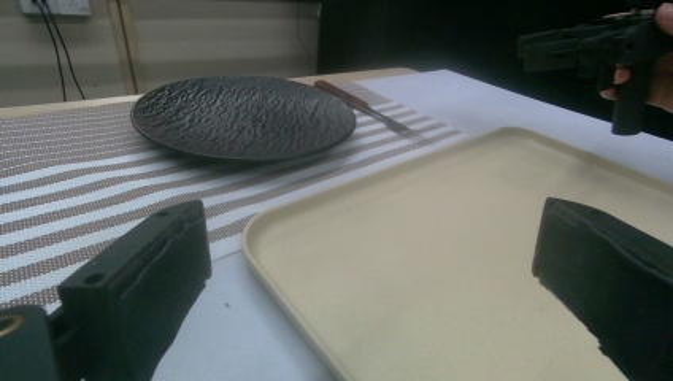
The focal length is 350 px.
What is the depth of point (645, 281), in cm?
6.1
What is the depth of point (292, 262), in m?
0.204
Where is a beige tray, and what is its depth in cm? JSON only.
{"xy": [391, 259], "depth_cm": 21.7}
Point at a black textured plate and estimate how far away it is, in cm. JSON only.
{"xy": [232, 118], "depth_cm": 35.3}
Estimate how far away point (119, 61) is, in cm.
126.8
